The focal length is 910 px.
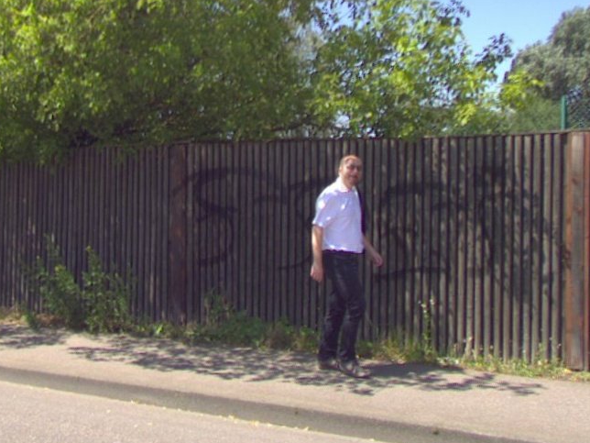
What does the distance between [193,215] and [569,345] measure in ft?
12.6

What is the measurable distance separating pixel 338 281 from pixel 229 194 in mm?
2260

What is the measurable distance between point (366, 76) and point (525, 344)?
2.76 m

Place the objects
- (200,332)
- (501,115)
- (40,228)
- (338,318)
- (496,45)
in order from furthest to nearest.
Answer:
(40,228), (496,45), (200,332), (501,115), (338,318)

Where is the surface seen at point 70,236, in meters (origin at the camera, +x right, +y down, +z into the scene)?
(-2.67, 0.18, 10.69)

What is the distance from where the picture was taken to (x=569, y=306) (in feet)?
28.3

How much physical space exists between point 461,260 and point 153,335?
318 centimetres

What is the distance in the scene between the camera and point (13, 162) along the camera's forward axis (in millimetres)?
10768

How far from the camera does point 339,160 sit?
26.1 ft

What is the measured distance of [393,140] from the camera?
30.2 ft

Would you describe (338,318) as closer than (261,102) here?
Yes

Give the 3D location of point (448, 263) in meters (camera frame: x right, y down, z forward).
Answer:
(1.36, 0.37, 8.96)

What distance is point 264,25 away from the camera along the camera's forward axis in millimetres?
9390

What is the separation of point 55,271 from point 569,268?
5574 millimetres

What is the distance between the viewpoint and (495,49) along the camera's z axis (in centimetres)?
1025

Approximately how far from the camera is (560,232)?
28.3 ft

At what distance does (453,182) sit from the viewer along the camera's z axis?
8988 mm

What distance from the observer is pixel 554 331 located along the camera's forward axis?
8.64 meters

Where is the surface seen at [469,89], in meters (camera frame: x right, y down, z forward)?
(1.69, -1.30, 9.71)

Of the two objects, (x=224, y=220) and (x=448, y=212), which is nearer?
(x=448, y=212)

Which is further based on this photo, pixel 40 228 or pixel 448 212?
pixel 40 228

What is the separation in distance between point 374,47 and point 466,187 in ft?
7.41

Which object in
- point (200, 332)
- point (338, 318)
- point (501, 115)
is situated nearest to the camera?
point (338, 318)
